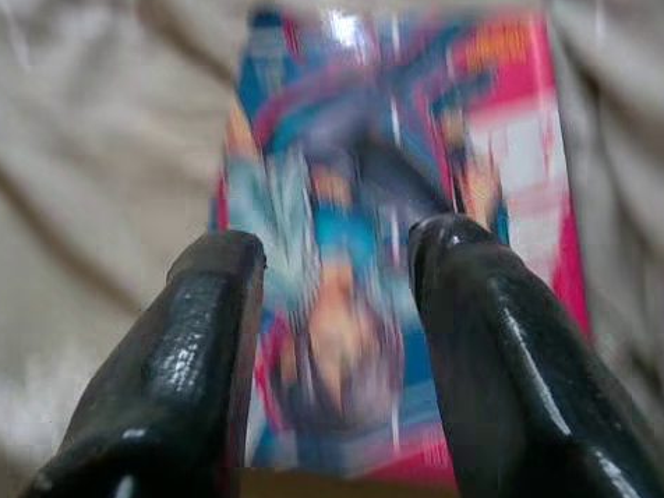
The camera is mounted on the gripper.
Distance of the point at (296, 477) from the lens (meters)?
0.213
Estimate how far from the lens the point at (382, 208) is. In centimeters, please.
24.7
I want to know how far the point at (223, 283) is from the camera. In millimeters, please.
72
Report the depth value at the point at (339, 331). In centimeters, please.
22.6
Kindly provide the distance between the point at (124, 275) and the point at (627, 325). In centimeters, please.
20.5
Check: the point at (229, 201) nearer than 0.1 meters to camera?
No
